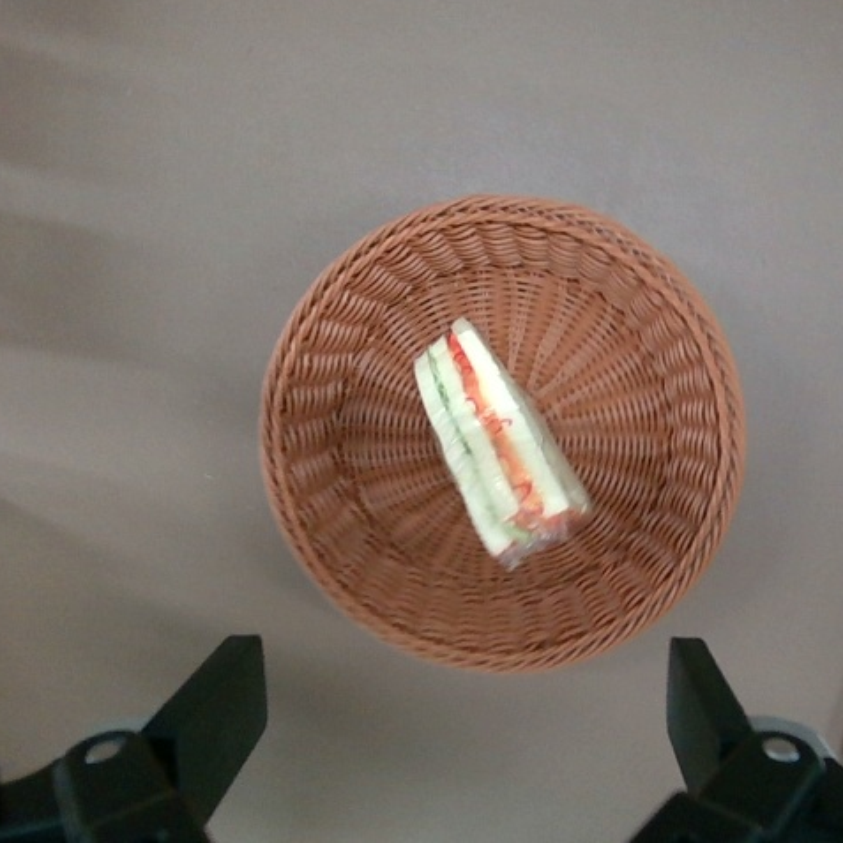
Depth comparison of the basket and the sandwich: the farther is the basket.
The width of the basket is 289 millimetres.
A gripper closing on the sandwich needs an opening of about 56 millimetres.
